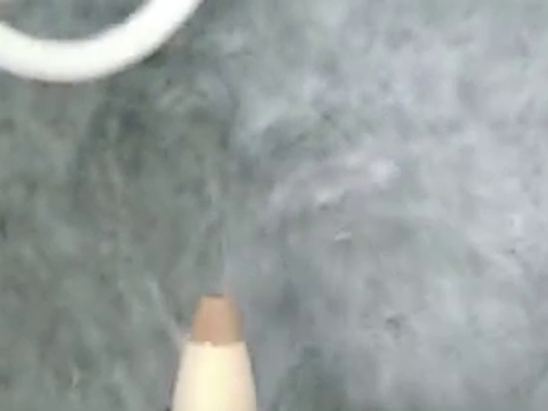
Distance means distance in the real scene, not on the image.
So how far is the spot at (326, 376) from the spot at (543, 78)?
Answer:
0.062 m.
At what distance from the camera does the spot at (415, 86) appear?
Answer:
0.153 m.
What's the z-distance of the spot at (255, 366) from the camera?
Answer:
0.153 m.
